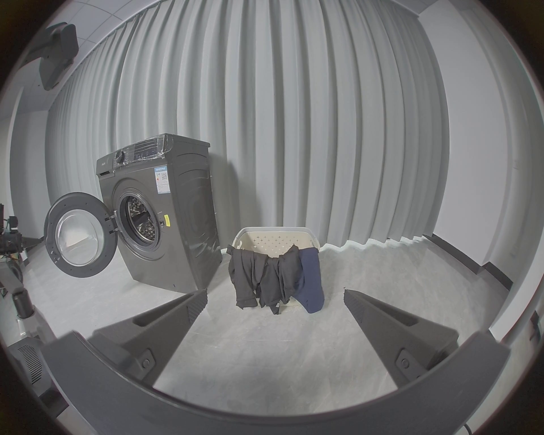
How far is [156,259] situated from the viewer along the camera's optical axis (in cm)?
64.8

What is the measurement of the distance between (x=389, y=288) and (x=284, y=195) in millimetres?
977

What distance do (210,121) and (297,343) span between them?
1357 mm

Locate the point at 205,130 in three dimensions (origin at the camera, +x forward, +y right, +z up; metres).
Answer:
(0.890, -0.471, 0.611)

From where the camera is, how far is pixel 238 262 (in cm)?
55.4

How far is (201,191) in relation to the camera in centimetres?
76.6

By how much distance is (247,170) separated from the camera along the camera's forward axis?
1022 millimetres

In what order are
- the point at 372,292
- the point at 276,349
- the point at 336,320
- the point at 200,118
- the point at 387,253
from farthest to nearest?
the point at 387,253 → the point at 200,118 → the point at 372,292 → the point at 336,320 → the point at 276,349

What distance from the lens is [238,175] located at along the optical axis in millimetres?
992

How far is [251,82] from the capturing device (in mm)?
815

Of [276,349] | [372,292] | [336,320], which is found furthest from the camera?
[372,292]

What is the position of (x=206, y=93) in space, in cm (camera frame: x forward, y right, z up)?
(78.0, -45.3, 86.0)

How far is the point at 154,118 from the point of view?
2.823 ft

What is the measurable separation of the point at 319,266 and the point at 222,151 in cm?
97.3

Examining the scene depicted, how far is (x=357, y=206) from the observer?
1.138m

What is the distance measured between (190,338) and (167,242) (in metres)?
0.461

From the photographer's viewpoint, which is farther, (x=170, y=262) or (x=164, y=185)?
(x=170, y=262)

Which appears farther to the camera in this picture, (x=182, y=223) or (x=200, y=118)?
(x=200, y=118)

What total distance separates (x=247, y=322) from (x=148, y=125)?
5.100ft

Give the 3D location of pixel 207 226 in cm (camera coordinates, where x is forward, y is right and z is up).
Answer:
(84.2, -38.9, -5.6)

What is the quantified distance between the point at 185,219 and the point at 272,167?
64.2cm

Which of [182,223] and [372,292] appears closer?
[182,223]

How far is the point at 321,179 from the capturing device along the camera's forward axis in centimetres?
101.2
